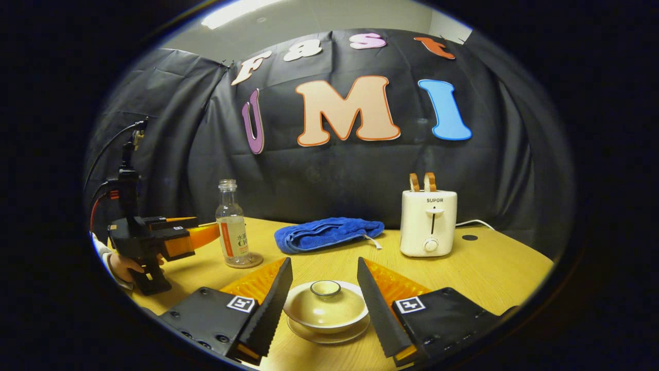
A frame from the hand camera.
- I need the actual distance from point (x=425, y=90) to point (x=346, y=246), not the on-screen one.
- 710 mm
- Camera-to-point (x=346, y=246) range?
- 450 mm
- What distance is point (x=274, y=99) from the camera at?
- 631 mm
